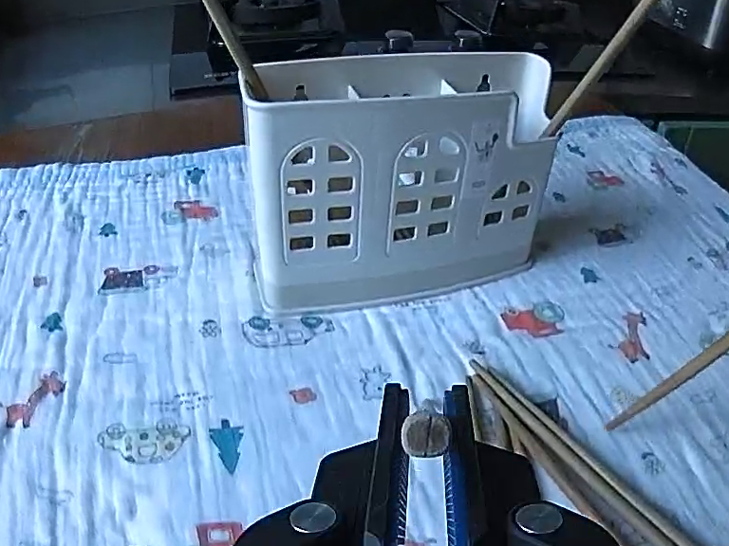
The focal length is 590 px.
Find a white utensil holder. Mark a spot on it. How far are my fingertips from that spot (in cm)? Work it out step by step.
Where the fingertips would meet: pixel (427, 408), depth ≈ 13.1 cm
White utensil holder: pixel (398, 174), depth ≈ 32.2 cm
Forward = object depth - fingertip depth = 32.2 - 13.1 = 19.1 cm
Right of the fingertips ≈ -1.7 cm
Down from the fingertips ≈ -7.9 cm
Total distance = √(forward² + right² + down²) = √(19.1² + (-1.7)² + (-7.9)²) = 20.7 cm
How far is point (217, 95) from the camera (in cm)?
64.6
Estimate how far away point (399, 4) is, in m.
1.033
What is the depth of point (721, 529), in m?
0.260
